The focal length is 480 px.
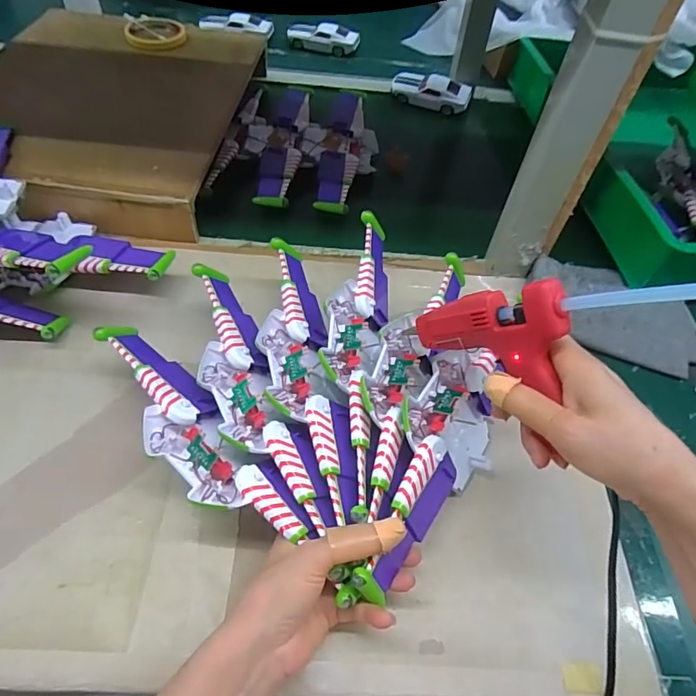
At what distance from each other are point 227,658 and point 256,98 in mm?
754

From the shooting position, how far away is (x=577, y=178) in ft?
1.531

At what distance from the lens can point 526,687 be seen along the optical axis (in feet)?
1.123

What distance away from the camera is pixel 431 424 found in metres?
0.380

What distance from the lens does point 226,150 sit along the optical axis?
2.144 feet

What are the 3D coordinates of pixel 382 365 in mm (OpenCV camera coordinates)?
(28, 14, 394)

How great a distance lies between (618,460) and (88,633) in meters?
0.363

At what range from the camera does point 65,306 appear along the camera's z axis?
490mm

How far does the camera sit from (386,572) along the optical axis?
1.137ft

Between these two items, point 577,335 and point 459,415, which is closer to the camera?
point 459,415

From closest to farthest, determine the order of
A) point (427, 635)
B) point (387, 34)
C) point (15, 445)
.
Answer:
1. point (427, 635)
2. point (15, 445)
3. point (387, 34)

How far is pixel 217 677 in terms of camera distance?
0.274 metres

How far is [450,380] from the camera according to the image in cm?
40.1

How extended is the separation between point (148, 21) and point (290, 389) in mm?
724

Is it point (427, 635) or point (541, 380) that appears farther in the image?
point (427, 635)

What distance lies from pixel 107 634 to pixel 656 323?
0.587 m

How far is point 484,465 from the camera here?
16.18 inches

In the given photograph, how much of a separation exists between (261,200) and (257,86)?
30.1 centimetres

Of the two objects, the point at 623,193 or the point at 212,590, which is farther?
the point at 623,193

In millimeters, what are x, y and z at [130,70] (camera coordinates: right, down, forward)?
(-311, -396, 686)

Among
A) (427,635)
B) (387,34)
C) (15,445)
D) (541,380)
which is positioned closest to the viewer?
(541,380)

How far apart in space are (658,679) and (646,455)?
0.684 ft

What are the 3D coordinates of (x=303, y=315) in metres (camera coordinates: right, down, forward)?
(-0.040, -0.029, 0.432)
